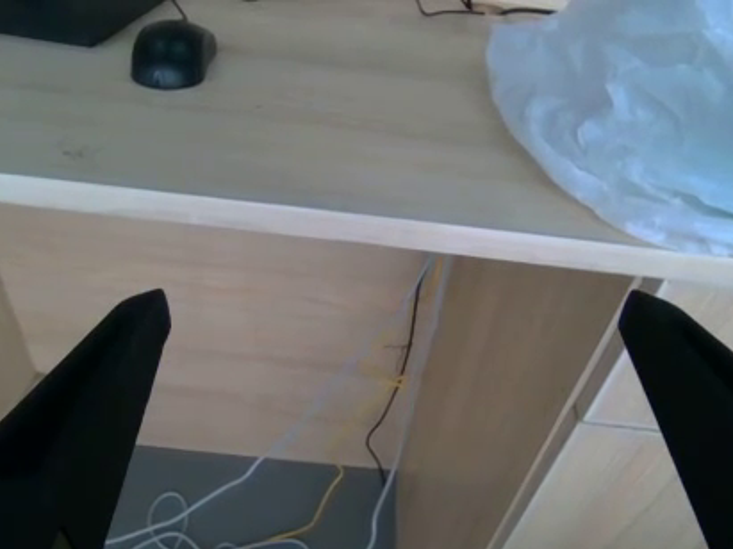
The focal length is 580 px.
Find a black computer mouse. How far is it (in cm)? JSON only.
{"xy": [175, 45], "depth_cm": 44.7}
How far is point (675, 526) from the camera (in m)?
0.582
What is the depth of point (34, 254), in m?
0.982
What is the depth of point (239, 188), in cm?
37.0
